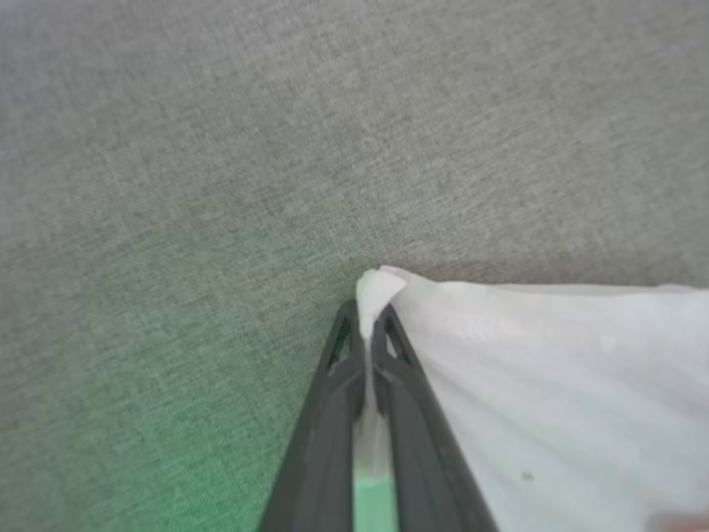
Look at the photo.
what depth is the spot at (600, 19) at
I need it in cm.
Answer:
10.8
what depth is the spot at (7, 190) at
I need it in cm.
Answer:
10.2
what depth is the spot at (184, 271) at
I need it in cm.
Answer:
10.4
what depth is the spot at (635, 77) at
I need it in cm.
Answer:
10.7
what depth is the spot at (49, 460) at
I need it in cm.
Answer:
10.5
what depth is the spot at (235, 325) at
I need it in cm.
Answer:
10.4
